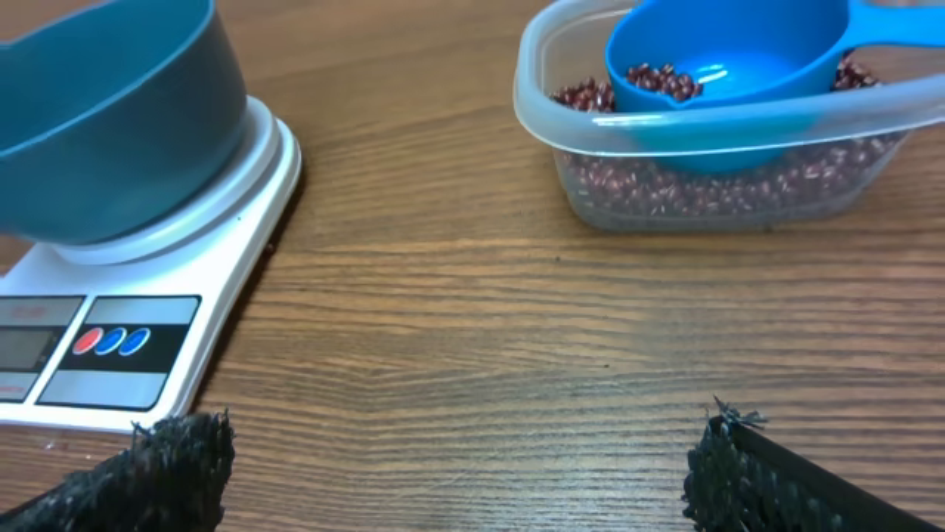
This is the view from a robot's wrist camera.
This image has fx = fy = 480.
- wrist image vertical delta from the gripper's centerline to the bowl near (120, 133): Up 0.038 meters.
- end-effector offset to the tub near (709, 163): Right 0.089 meters / up 0.031 meters / forward 0.106 meters.
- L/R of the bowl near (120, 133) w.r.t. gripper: Left.
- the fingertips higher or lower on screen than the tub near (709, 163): Lower.
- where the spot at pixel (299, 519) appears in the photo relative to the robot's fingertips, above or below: Below.
